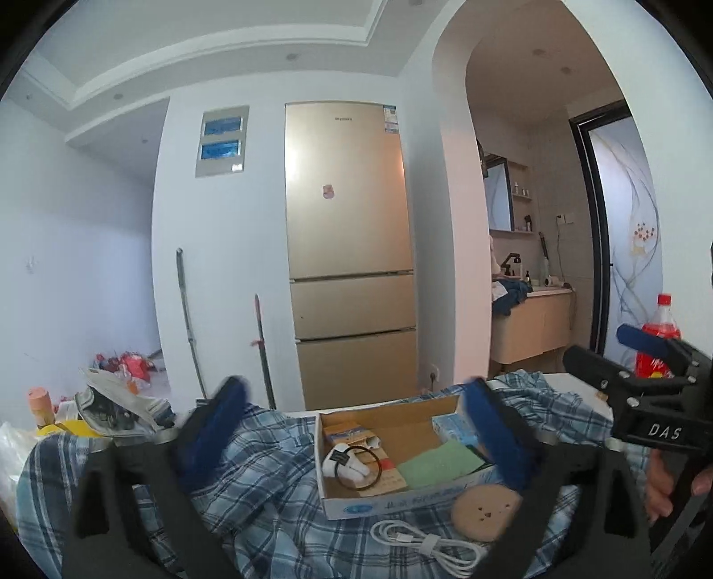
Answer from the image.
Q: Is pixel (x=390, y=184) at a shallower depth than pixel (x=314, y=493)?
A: No.
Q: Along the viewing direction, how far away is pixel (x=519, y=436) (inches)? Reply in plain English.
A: Along the camera's viewing axis, pixel (x=519, y=436) is 2.6 inches out.
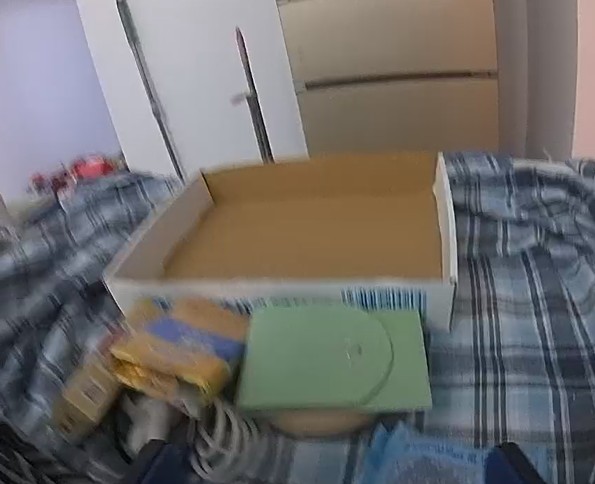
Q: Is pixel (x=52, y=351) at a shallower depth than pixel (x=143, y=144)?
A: Yes.
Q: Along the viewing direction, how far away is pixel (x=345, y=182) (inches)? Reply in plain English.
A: Along the camera's viewing axis, pixel (x=345, y=182) is 15.9 inches out.
